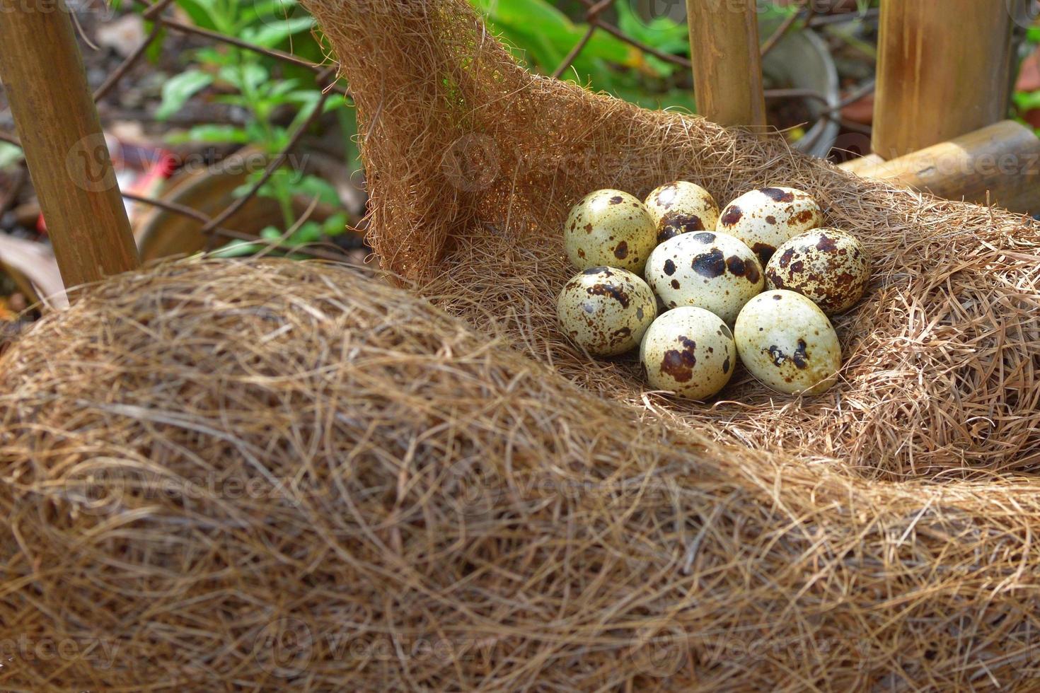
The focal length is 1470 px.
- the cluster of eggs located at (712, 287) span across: 79 millimeters.
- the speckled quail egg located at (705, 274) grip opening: 21 millimeters.
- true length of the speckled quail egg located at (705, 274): 33 millimeters.
